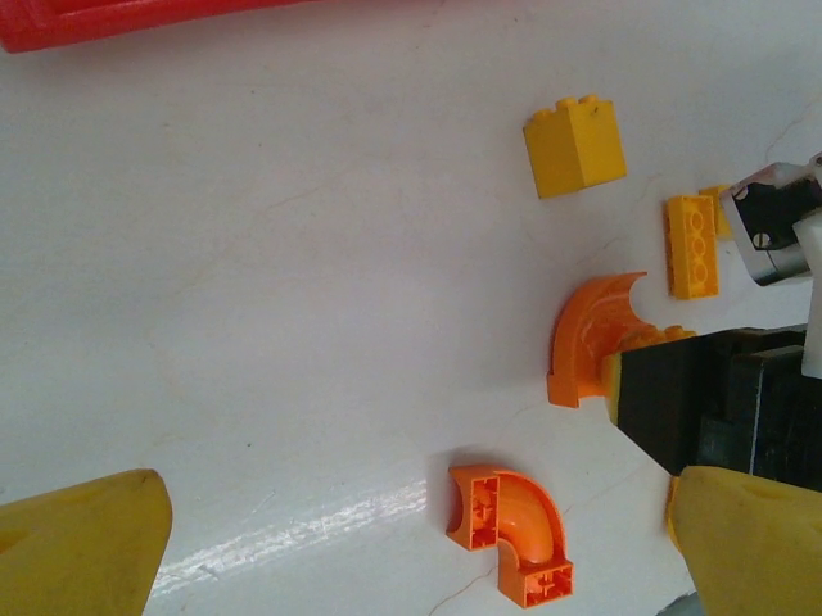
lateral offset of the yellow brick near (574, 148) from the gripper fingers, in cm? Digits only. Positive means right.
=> 7.4
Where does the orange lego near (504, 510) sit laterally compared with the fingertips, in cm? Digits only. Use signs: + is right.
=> 4.1
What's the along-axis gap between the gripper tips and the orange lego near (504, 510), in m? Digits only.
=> 0.101
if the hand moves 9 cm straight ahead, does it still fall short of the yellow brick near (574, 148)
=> yes
